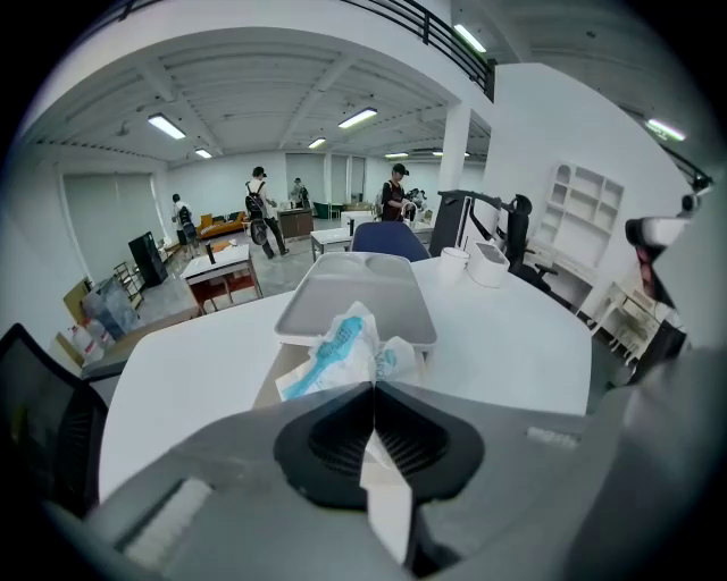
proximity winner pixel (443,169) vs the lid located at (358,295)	the lid located at (358,295)
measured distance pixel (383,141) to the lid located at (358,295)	5.80 m
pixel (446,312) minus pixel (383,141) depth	-3.56 m
